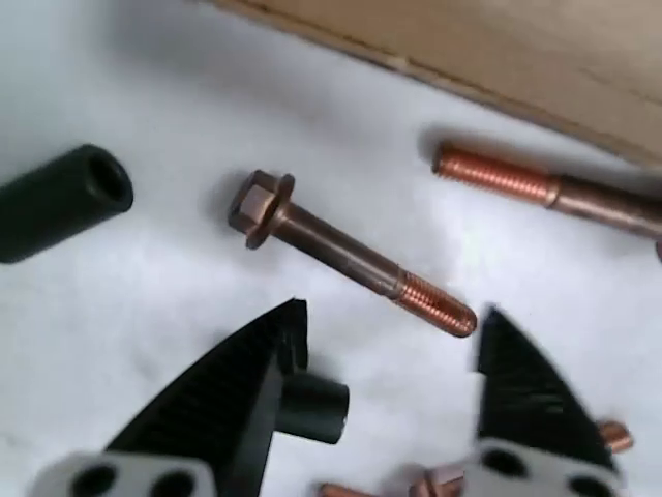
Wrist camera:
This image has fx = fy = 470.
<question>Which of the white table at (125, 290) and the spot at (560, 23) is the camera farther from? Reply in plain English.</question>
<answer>The white table at (125, 290) is more distant.</answer>
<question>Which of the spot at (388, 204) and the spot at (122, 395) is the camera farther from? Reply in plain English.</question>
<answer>The spot at (122, 395) is more distant.</answer>
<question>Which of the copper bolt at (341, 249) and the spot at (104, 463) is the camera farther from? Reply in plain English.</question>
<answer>The copper bolt at (341, 249) is more distant.</answer>
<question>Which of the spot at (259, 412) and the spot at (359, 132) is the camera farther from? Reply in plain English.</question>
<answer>The spot at (359, 132) is more distant.</answer>
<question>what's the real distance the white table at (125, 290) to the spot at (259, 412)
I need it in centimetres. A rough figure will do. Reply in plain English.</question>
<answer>Roughly 7 cm.</answer>
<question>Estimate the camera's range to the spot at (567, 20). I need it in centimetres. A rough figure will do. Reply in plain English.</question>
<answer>About 11 cm.</answer>
